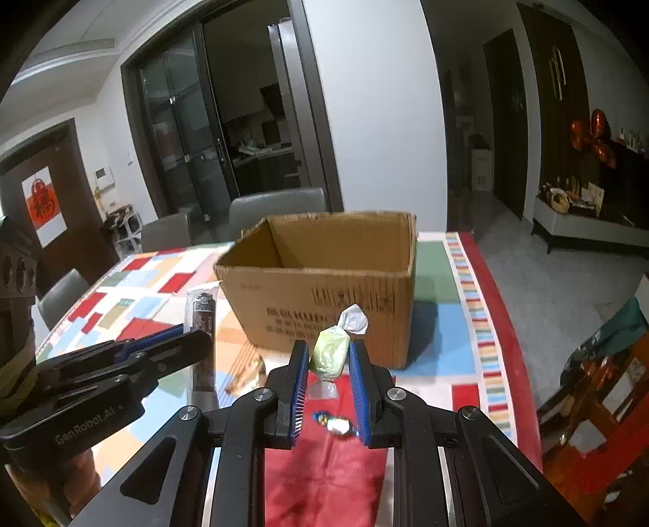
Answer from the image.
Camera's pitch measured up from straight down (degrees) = 59
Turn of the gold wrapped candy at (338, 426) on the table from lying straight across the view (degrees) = 33
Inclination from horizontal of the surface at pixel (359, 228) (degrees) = 87
